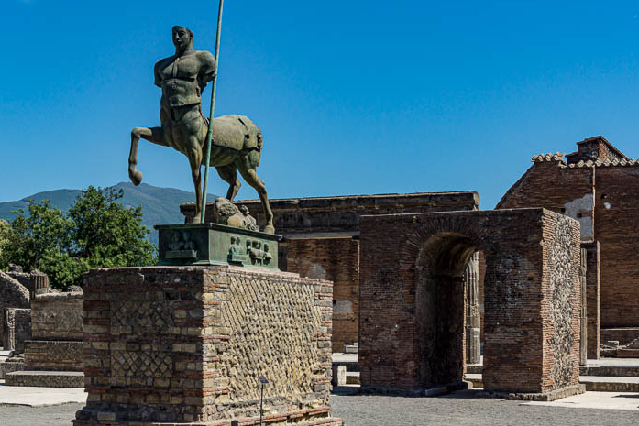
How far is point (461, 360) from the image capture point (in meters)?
19.0

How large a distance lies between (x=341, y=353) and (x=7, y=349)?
11158 mm

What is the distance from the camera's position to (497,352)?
16.3 metres

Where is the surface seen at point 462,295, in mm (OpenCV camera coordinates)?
(2822, 1631, 18845)

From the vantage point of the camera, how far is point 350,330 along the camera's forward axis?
30.3m

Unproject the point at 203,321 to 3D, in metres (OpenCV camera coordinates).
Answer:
(-1.14, 1.06, 9.28)

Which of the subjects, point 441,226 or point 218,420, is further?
point 441,226

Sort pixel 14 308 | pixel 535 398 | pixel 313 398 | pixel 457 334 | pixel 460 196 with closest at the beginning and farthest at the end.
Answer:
pixel 313 398
pixel 535 398
pixel 457 334
pixel 460 196
pixel 14 308

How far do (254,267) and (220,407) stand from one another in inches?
67.4

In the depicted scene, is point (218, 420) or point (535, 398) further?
point (535, 398)

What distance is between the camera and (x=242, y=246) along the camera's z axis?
10.3 metres

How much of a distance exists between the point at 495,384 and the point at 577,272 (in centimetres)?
307

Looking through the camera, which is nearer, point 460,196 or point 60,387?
point 60,387

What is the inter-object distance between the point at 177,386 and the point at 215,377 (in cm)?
39

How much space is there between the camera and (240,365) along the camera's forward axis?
9905mm

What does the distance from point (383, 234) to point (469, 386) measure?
4.19 meters

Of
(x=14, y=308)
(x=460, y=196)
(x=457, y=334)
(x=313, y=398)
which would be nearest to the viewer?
(x=313, y=398)

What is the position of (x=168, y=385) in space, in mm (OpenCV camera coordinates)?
(-1496, 1706, 9314)

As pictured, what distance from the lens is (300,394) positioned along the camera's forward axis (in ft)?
36.0

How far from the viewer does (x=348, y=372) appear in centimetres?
2079

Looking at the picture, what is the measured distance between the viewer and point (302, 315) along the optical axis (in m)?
11.2

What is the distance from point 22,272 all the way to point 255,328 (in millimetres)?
34802

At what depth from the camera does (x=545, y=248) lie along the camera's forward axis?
1602 cm
